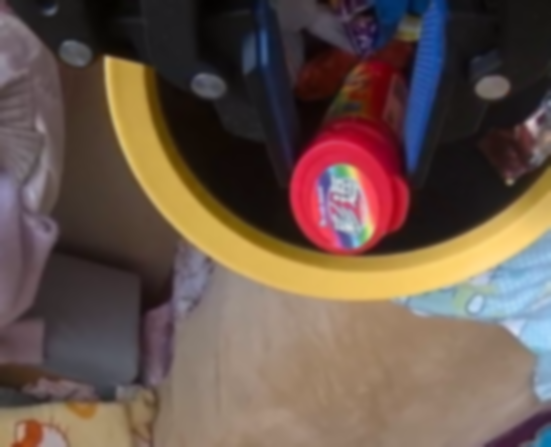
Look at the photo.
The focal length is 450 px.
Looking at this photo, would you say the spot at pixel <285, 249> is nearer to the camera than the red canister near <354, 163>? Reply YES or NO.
NO
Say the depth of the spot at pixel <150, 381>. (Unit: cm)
around 73.7 centimetres
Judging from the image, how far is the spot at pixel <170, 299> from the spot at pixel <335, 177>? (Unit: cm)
around 82.3 centimetres
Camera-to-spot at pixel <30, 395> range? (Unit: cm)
around 62.6 centimetres
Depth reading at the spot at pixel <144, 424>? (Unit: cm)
around 66.4 centimetres
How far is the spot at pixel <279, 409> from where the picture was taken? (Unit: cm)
around 48.6 centimetres
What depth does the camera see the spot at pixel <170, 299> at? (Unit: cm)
around 88.5 centimetres
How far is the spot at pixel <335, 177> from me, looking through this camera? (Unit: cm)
around 11.1 centimetres
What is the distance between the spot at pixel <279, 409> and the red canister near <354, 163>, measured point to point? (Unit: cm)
around 44.2 centimetres
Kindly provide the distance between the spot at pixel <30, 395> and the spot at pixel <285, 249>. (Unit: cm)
around 61.2 centimetres
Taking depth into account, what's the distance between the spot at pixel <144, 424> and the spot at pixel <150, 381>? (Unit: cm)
around 8.9 centimetres
